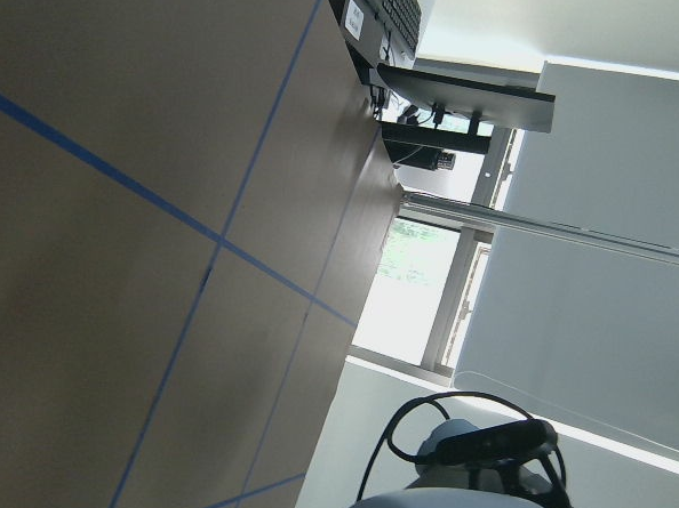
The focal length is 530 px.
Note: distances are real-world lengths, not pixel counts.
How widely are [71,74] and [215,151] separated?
0.22m

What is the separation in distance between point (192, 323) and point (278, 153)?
0.897 ft

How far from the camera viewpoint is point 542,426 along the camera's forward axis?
0.37 m

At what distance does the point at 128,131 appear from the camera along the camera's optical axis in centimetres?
50.2

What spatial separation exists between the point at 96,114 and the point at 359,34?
2.246 ft

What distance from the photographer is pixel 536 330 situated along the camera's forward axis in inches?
88.92

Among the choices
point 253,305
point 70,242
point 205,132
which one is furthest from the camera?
point 253,305

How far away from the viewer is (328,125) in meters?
0.92

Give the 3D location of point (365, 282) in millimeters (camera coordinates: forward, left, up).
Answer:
(1390, -67, -75)

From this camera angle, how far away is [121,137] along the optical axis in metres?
0.50

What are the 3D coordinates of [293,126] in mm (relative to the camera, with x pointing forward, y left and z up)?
(800, 69, 192)

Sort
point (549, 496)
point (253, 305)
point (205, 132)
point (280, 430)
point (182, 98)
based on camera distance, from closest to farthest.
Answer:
point (549, 496), point (182, 98), point (205, 132), point (253, 305), point (280, 430)

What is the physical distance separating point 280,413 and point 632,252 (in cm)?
93.4

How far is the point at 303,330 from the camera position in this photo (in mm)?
1063

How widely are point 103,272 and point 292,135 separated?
381 mm

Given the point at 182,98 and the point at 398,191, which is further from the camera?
the point at 398,191

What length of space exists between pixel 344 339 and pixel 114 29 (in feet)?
3.28

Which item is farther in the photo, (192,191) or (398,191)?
(398,191)

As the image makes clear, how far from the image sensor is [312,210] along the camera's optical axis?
3.121 feet

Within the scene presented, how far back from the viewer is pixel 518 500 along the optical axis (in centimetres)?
25.3

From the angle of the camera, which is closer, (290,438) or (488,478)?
(488,478)

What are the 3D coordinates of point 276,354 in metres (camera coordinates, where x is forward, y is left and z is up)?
(0.968, 0.116, -0.184)

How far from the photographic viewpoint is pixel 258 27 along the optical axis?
0.66 meters
